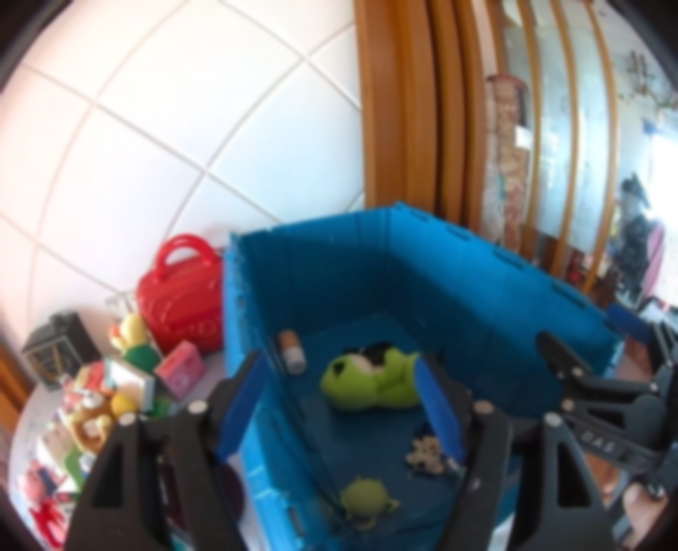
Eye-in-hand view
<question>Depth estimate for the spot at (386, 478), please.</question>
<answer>341 millimeters</answer>
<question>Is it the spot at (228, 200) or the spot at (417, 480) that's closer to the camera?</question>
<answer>The spot at (417, 480)</answer>
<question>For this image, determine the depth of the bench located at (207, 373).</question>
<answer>554 millimeters</answer>
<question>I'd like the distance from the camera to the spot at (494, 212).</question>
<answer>850 millimeters</answer>
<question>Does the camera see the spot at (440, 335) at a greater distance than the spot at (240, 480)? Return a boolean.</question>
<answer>True</answer>
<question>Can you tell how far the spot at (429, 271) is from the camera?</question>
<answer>524 millimeters</answer>
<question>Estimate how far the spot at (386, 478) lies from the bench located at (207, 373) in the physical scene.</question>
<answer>463 millimeters</answer>
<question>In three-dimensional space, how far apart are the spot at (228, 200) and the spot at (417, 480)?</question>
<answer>751 millimeters</answer>
